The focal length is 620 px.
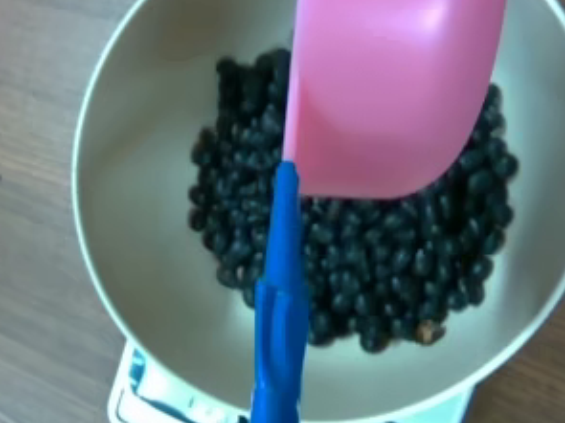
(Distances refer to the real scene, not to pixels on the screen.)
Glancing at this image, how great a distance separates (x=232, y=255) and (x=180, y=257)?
21mm

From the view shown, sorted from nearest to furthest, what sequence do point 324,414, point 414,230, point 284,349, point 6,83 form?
point 284,349 → point 324,414 → point 414,230 → point 6,83

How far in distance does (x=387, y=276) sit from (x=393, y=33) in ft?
0.482

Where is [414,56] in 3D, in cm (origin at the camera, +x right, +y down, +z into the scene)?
(2.0, -2.4, 9.6)

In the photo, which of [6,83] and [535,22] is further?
[6,83]

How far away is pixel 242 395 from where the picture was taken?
0.639 feet

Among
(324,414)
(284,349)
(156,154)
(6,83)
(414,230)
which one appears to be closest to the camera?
(284,349)

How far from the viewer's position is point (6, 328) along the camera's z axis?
33.9 centimetres

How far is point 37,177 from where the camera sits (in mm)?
346

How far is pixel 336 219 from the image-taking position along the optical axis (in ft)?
0.758

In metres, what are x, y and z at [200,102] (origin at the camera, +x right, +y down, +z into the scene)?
(-0.034, -0.045, 0.258)

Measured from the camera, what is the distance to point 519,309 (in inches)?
7.31

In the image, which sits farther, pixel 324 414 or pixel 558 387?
pixel 558 387

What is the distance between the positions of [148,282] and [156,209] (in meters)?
0.034

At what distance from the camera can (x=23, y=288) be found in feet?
1.111

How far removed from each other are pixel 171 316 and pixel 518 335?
11.8 centimetres

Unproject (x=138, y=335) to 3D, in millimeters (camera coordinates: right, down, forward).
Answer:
(-47, 41, 202)

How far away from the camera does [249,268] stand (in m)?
0.245

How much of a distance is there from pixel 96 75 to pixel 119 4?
147 millimetres

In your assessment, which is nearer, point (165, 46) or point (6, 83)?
point (165, 46)

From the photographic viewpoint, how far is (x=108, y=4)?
1.140 ft

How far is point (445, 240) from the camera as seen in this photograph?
22.3cm
